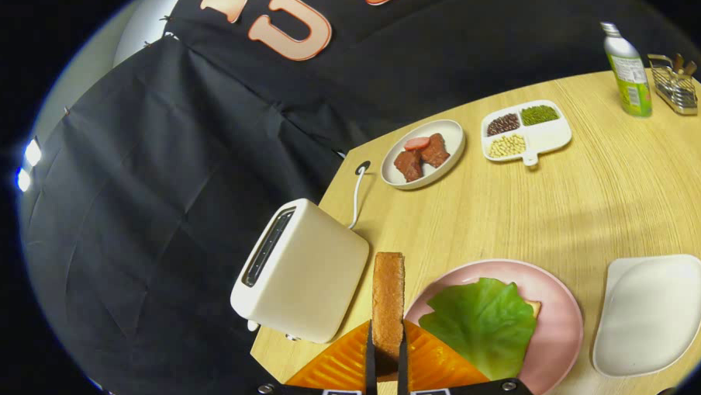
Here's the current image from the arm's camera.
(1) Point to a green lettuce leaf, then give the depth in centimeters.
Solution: (485, 322), 19.4 cm
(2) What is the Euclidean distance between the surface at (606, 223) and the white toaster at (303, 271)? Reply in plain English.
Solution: As the crow flies, the surface at (606, 223) to the white toaster at (303, 271) is 38.8 cm.
